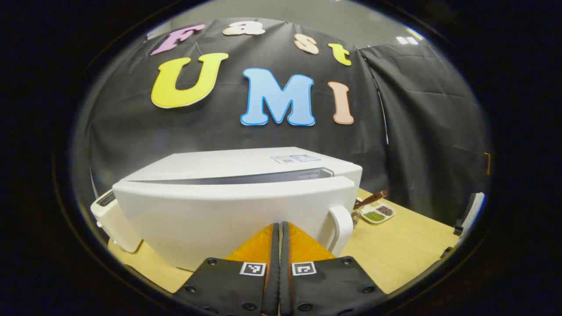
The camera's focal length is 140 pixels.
Is it the case that the microwave at pixel 246,175 lies farther from the camera than the dish at pixel 377,213?
Answer: No
Is it the case that the surface at 239,164 lies farther from the camera than the surface at 260,244?
Answer: Yes
Is it the case that the surface at 304,67 lies farther from the camera than the surface at 198,103?
Answer: Yes
Is it the case that the surface at 355,105 lies farther from the camera than the surface at 340,164?
Answer: Yes
Any idea how far the dish at pixel 377,213 is from the microwave at pixel 246,175?
Answer: 0.536 metres
